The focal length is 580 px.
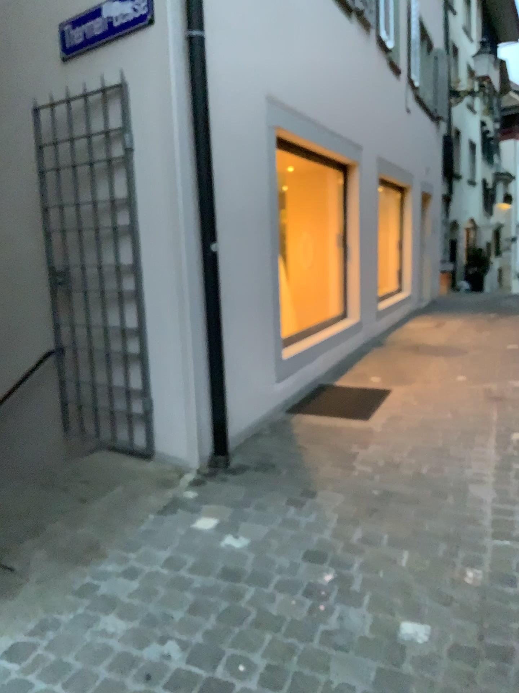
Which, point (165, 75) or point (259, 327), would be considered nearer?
point (165, 75)

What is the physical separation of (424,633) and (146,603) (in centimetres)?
95

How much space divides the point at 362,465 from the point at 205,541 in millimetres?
1127

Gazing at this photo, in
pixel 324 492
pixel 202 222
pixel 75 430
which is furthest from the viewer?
pixel 75 430

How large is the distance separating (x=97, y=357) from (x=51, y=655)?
7.04 ft

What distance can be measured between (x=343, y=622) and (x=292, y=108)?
3.58 metres

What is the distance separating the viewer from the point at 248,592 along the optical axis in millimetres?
2109

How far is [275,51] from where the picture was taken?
160 inches

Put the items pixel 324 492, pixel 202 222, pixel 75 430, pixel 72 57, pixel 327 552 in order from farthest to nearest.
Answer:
pixel 75 430 > pixel 72 57 > pixel 202 222 > pixel 324 492 > pixel 327 552

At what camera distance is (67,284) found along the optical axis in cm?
385

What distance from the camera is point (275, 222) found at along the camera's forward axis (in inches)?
164

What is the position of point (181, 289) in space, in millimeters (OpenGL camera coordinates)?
(-410, 261, -3096)

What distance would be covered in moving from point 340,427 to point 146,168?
6.71 ft

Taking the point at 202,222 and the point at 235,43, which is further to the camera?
the point at 235,43

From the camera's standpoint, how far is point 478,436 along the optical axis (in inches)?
143

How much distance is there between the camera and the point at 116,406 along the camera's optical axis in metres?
3.66

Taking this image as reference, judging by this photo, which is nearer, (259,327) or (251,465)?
(251,465)

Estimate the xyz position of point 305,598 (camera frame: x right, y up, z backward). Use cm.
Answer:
(17, -92, -207)

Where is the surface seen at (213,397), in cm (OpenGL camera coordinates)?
(-25, -33, -331)

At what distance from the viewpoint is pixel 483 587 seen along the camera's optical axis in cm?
213

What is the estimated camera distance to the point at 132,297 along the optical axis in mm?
3412

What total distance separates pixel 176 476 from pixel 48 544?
827mm

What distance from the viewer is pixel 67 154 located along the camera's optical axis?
3619 mm
